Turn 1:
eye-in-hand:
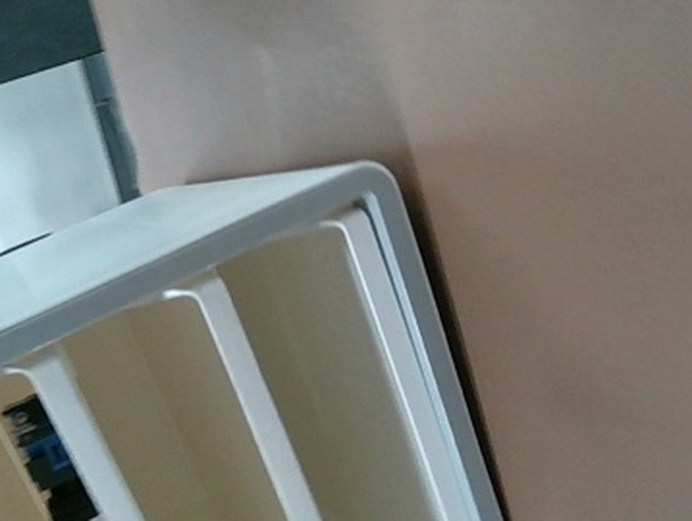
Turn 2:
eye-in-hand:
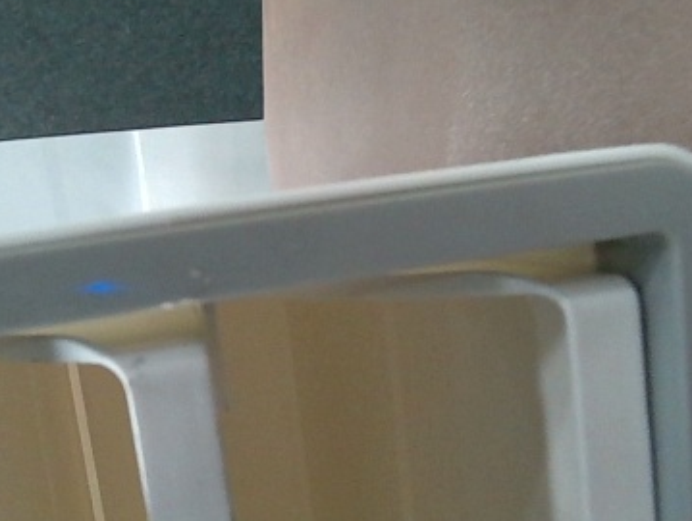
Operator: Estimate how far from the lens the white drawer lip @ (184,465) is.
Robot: Approximately 10.2 cm
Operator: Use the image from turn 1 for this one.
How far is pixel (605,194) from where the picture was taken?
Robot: Approximately 22.6 cm
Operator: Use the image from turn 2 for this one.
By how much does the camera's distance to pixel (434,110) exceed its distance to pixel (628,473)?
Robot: Approximately 12.9 cm
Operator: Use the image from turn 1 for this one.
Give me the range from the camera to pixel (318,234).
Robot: Approximately 32.0 cm
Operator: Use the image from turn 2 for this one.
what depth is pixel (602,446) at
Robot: Approximately 12.0 cm
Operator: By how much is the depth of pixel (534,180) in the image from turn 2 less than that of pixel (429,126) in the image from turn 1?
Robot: 18.2 cm
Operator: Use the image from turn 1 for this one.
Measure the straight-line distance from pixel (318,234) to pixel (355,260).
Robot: Approximately 2.1 cm
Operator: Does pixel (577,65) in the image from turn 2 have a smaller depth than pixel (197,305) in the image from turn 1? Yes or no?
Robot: Yes
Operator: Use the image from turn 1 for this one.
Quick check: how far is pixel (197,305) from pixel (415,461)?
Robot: Approximately 14.0 cm
